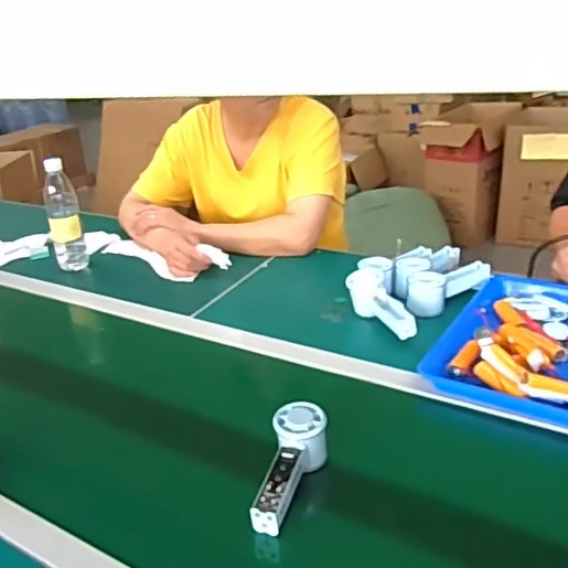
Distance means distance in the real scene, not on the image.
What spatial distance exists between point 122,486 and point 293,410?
0.239 m

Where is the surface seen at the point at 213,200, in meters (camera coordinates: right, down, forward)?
(-0.171, -0.195, 1.484)

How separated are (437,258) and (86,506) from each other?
2.307ft

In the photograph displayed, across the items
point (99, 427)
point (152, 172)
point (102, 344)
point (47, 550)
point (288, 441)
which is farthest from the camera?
point (152, 172)

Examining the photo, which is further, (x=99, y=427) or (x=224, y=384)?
(x=224, y=384)

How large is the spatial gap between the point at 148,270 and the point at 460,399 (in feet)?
2.289

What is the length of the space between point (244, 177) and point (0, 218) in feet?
2.814

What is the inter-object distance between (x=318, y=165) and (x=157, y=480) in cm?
77.0

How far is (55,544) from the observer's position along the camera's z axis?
60.2 cm

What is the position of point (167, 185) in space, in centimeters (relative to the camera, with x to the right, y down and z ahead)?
(-28.8, -23.7, 152.1)

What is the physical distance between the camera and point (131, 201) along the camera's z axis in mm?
1451

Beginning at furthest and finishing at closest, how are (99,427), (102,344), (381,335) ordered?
(102,344), (381,335), (99,427)

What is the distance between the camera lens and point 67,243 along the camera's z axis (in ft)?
4.161

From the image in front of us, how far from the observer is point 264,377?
1.440 metres

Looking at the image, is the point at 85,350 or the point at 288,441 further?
the point at 85,350

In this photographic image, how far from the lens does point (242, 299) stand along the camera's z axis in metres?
1.151

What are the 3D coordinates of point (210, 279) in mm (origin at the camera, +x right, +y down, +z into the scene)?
(-148, -8, 1227)

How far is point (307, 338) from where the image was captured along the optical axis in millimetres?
1037

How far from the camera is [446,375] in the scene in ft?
2.796

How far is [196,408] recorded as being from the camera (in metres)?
1.435

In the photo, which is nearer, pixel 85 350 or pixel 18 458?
pixel 18 458

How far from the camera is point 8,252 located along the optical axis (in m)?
1.431

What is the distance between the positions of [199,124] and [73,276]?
45.9cm
